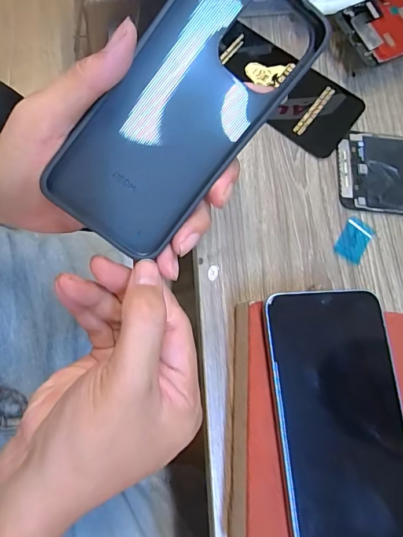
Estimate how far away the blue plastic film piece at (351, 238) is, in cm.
33.5
